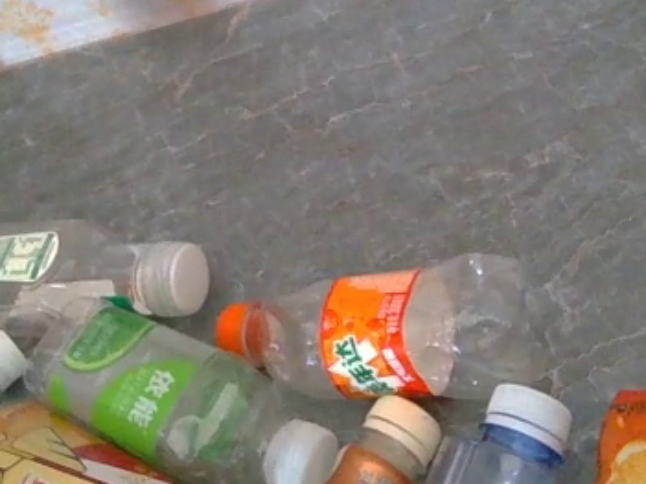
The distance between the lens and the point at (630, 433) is 10.1 in.
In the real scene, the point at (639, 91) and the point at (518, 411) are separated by 8.3 in, point to point.
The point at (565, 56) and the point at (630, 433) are 9.8 in apart.
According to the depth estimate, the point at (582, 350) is 13.0 in from the camera.
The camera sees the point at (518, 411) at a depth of 11.2 in.
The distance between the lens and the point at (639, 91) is 15.6 in.
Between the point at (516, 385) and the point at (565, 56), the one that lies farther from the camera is the point at (565, 56).
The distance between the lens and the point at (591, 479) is 11.9 in.
